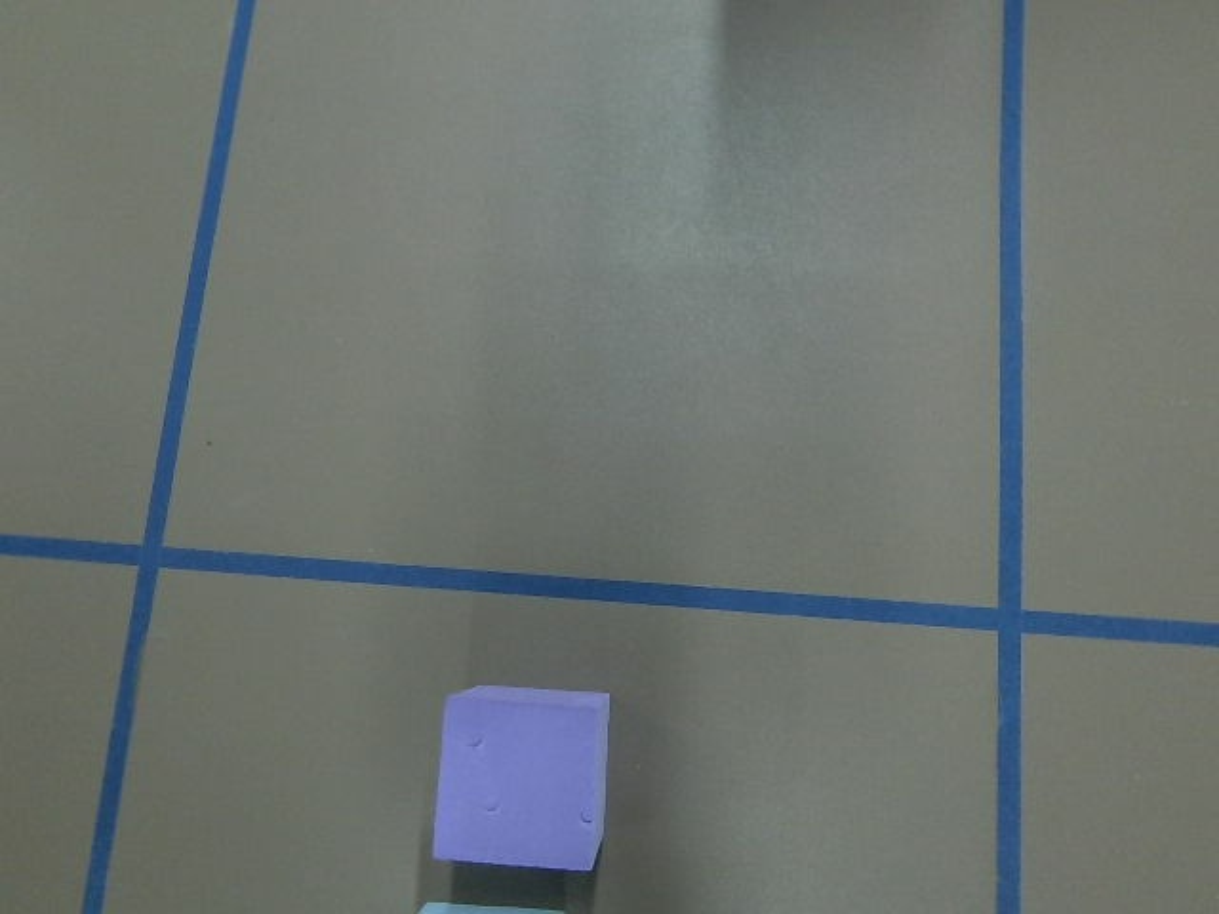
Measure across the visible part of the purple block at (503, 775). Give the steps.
Real size ≈ 6.3 cm
Endpoints: (440, 772), (603, 782)
Apparent size = sqrt((603 - 440)^2 + (782 - 772)^2) = 163 px
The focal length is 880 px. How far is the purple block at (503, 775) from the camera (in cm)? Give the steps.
Depth = focal length * real size / apparent size = 880 * 6.3 / 163 = 34.0 cm
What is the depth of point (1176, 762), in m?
0.377
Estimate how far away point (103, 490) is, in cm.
43.2
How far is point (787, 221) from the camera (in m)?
0.431
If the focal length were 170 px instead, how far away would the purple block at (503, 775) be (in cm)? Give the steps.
Depth = focal length * real size / apparent size = 170 * 6.3 / 163 = 6.6 cm
